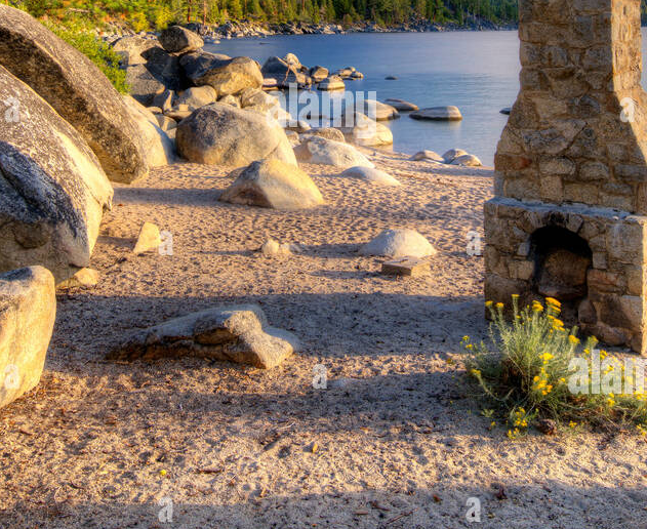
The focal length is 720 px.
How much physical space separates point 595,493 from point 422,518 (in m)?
1.28

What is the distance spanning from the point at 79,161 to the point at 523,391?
6.72 metres

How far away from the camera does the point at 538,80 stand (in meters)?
7.29

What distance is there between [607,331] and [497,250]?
135 centimetres

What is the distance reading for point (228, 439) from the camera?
5960mm

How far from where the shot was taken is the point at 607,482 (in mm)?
5455

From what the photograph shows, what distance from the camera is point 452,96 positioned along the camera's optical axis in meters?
46.0

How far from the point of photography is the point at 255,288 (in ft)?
30.6

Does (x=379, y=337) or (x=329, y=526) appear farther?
(x=379, y=337)

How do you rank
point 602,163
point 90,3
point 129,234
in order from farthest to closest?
point 90,3, point 129,234, point 602,163

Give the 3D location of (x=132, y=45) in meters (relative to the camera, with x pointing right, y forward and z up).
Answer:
(-10.36, 37.48, 11.89)

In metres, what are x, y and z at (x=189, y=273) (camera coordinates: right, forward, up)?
(-1.81, 9.75, -0.09)

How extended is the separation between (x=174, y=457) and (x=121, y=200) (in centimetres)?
795

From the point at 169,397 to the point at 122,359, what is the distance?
0.94 meters

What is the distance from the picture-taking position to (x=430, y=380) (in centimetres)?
700

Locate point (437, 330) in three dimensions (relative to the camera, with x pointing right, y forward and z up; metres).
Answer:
(1.26, 8.12, -0.70)

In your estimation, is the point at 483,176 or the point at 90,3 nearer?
the point at 90,3

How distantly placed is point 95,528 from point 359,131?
23.9 m

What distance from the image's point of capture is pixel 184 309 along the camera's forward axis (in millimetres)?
8564

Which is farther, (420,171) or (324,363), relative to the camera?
(420,171)

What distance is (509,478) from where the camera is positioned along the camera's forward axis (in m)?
5.50

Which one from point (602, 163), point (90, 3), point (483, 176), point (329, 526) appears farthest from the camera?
point (483, 176)

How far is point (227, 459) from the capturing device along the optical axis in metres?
5.68
